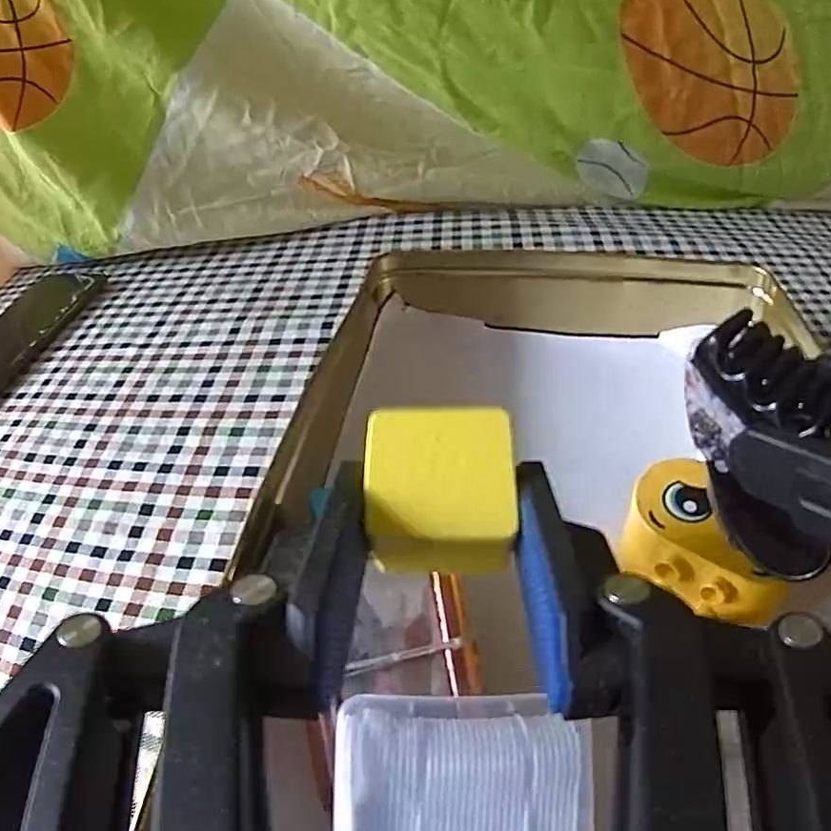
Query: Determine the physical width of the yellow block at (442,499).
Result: roughly 2.8 cm
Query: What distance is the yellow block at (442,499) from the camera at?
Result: roughly 10.3 cm
